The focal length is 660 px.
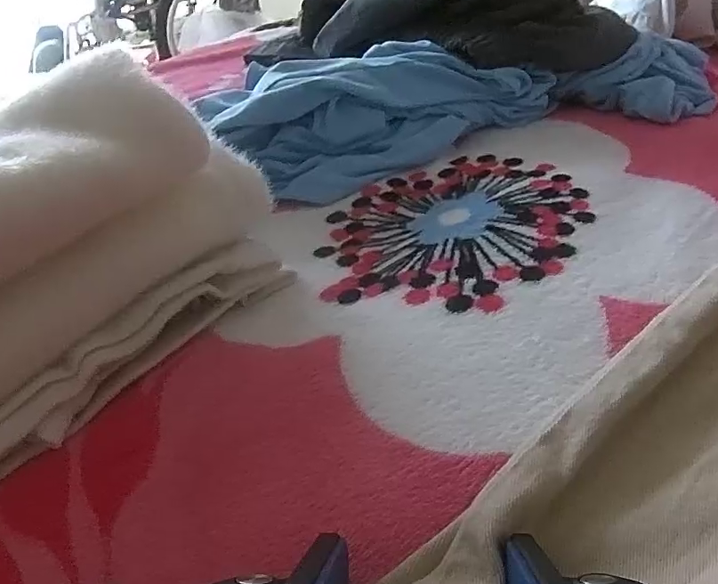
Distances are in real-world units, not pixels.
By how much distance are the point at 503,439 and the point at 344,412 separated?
2.01 inches

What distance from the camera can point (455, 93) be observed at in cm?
36.1

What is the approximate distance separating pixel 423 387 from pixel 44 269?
136mm

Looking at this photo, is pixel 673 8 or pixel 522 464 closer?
pixel 522 464

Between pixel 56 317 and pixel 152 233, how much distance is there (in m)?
0.05

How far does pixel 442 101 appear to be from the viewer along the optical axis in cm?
35.9

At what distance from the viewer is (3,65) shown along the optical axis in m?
1.95

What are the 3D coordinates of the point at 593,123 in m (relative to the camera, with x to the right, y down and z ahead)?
(0.135, -0.103, 0.370)

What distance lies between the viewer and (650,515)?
143mm

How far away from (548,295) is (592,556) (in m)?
0.11

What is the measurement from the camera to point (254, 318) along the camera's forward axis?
10.20 inches

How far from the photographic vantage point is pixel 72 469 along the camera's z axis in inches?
8.23

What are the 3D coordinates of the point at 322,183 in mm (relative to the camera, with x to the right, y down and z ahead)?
(-19, -55, 335)

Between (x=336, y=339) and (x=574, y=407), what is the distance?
0.318 ft

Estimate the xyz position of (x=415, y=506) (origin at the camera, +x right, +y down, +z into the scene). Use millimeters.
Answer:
(15, 56, 170)

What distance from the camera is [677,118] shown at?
0.36 metres

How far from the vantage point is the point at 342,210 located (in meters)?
0.32

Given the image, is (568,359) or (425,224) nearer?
(568,359)

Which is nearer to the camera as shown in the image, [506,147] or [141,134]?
[141,134]

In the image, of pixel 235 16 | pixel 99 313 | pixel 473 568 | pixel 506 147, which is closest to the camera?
pixel 473 568

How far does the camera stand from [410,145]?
0.35 metres

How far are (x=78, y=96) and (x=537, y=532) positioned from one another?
0.680 ft

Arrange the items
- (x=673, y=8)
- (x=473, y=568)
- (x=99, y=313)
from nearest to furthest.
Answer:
(x=473, y=568)
(x=99, y=313)
(x=673, y=8)
